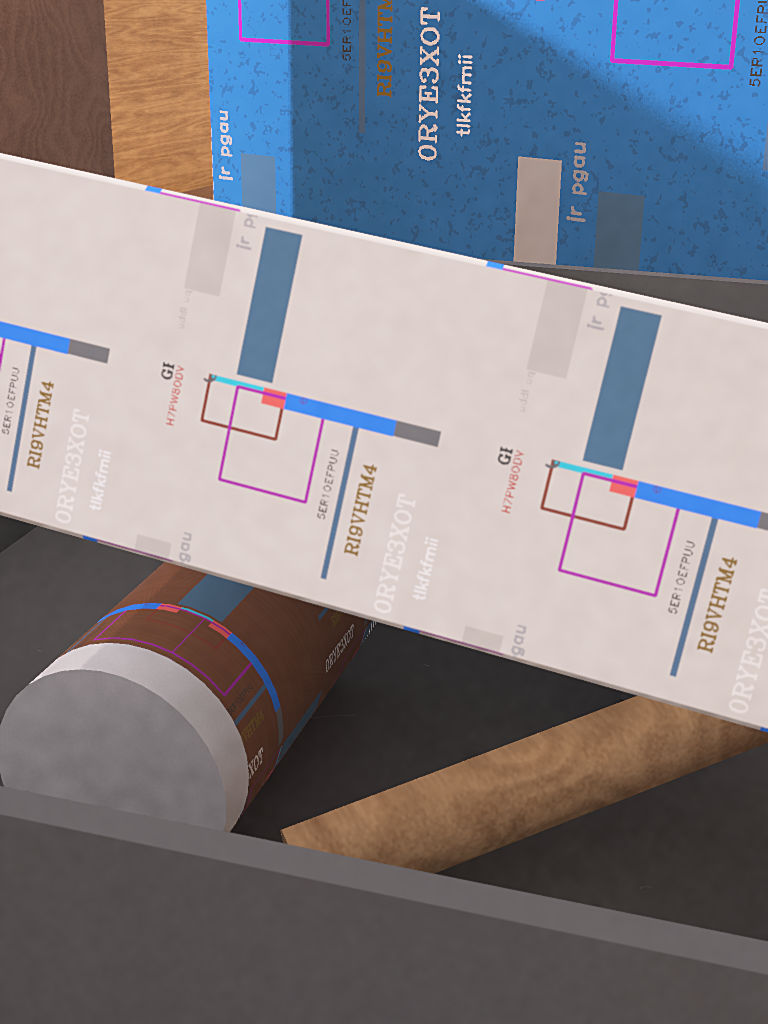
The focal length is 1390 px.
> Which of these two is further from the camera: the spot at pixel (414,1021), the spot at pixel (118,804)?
spot at pixel (118,804)
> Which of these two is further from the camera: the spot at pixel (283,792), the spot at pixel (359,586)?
spot at pixel (283,792)
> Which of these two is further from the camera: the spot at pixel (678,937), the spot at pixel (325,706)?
spot at pixel (325,706)
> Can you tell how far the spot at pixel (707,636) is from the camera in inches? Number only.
8.0
